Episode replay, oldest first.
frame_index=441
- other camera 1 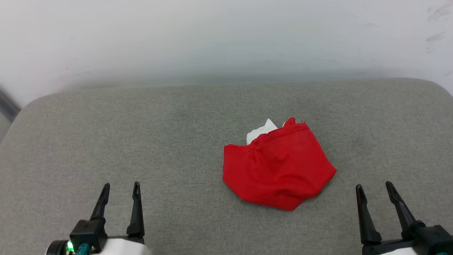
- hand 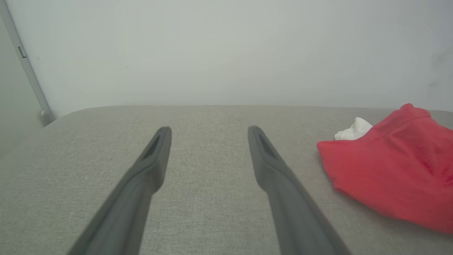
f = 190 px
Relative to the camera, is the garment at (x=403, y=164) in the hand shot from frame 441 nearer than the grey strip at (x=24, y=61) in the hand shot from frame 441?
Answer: Yes
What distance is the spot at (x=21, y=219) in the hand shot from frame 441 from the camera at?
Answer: Depth: 8.0 in.
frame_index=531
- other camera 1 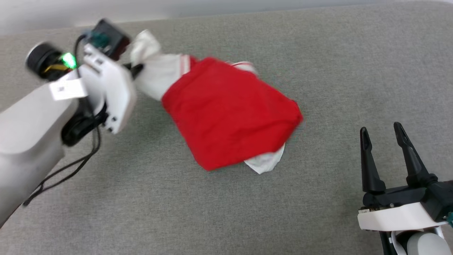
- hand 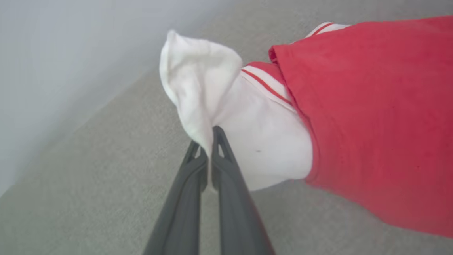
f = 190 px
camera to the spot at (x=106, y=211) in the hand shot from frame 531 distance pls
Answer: Close to 8.2 in.
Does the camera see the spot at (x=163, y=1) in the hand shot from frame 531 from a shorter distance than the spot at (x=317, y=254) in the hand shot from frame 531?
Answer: No
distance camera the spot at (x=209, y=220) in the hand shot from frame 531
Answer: Roughly 7.3 in.
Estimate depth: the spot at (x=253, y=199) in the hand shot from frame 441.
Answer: That's 9.4 in.
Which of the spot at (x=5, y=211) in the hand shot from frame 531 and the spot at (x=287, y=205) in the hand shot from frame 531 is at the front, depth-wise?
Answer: The spot at (x=287, y=205) in the hand shot from frame 531 is in front.
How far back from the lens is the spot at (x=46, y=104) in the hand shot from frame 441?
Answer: Around 26.4 in.
